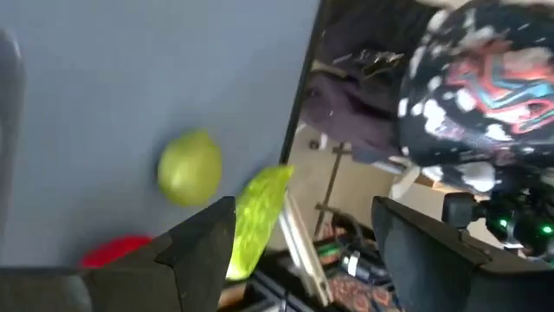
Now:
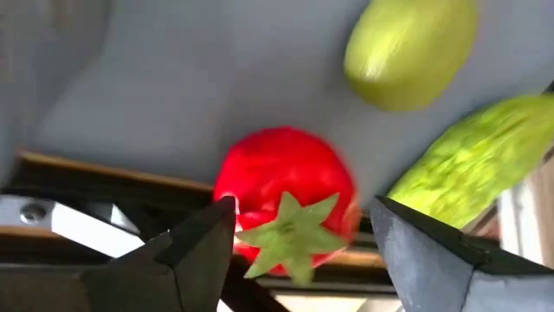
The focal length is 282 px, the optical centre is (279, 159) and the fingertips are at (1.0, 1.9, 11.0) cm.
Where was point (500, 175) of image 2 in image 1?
[268, 215]
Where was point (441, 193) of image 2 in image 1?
[243, 236]
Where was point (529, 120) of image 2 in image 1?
[269, 184]
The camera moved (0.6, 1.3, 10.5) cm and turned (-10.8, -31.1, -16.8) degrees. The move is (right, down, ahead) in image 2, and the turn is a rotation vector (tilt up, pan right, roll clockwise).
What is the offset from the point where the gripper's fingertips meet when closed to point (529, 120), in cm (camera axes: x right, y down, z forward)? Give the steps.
Same point in image 1: (269, 184)
Lens distortion: small
Corrected for the turn = (269, 184) rotated by (10.8, 31.1, 16.8) degrees = (434, 150)
Parallax in x = 434 - 529 = -95 px
Pixels from centre = 434 - 279 = 155 px
Depth = (focal length * move right - pixels from centre * move ahead) / parallax = (282 * 0.6 - 155 * 10.5) / (-95) = (169.2 - 1627.5) / (-95) = -1458.3 / (-95) = 15.4 cm
Right of the camera: about 13.9 cm
Down from the camera: about -2.1 cm
From the fingertips = (right, down, depth) - fingertips = (13.9, -2.1, 15.4) - (1.0, 1.9, 11.0) = (12.9, -4.0, 4.4) cm
Between the fingers? no
